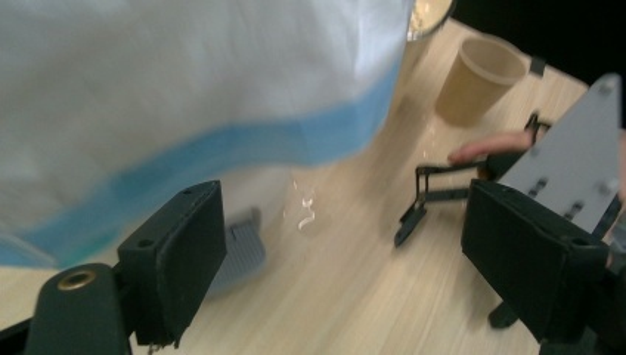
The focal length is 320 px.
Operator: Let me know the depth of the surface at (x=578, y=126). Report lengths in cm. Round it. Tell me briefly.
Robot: The range from the camera to the surface at (x=578, y=126) is 18 centimetres.
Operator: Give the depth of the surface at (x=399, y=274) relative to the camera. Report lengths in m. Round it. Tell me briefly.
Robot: The camera is separated from the surface at (x=399, y=274) by 0.27 metres.
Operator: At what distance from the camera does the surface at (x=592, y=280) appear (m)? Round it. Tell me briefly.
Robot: The camera sees the surface at (x=592, y=280) at a depth of 0.06 metres.
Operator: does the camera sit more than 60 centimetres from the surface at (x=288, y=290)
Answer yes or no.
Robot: no
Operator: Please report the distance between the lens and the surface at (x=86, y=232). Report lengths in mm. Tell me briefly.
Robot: Along the camera's viewing axis, the surface at (x=86, y=232) is 106 millimetres out.
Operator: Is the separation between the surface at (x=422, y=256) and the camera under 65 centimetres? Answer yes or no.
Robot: yes
